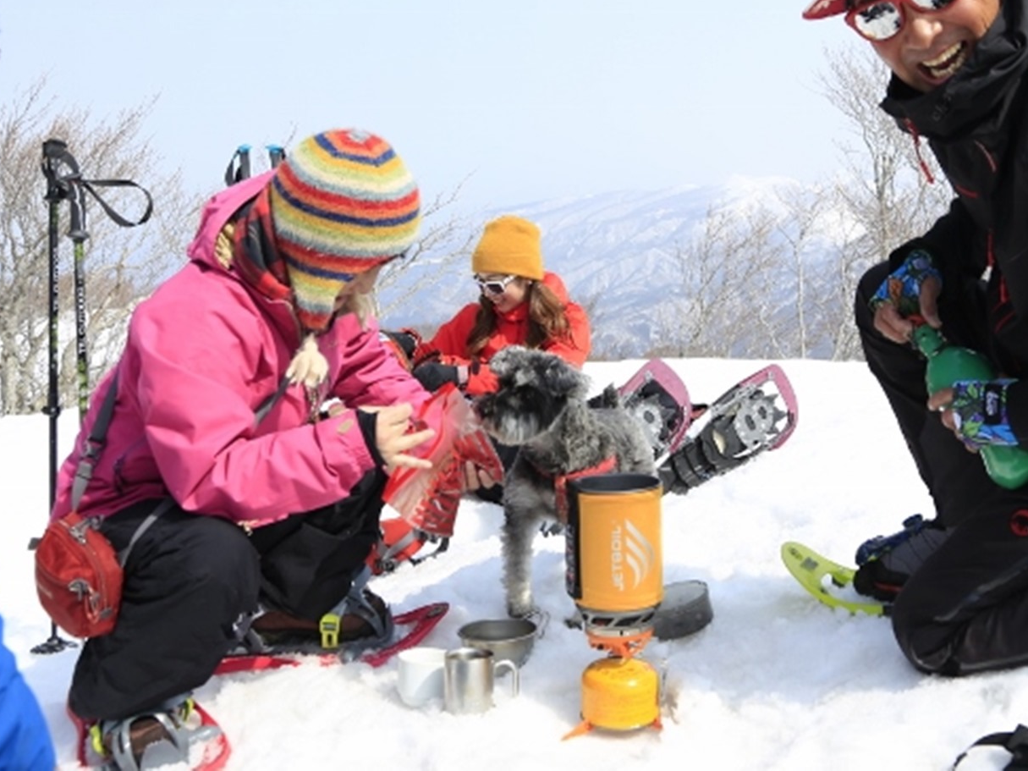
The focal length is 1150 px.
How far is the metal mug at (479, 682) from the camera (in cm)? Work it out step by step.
Edges: (443, 680), (519, 680)
True size ≈ 20.6 cm
Apparent size = 519 - 443 = 76 px
Distance = focal length × true size / apparent size = 1150 × 20.6 / 76 = 311.7 cm
